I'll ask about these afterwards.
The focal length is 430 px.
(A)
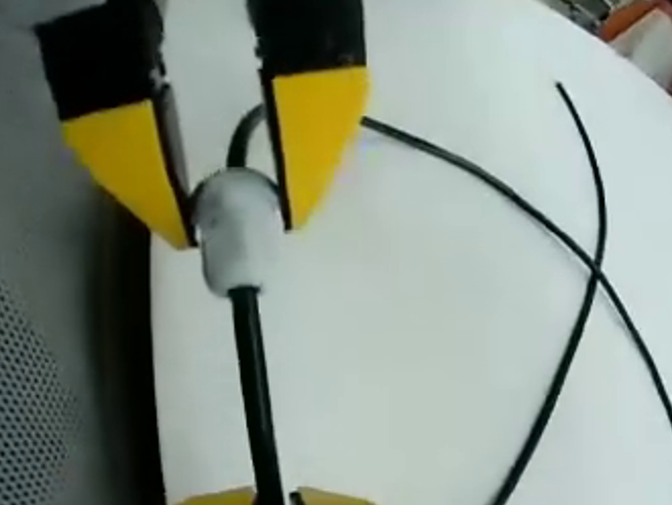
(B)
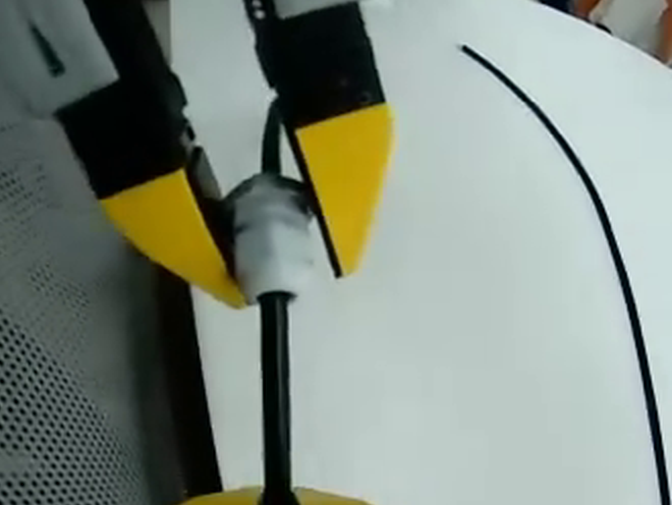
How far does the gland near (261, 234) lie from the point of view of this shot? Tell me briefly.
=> 9.6 cm, roughly.
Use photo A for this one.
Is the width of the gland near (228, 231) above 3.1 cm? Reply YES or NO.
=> NO
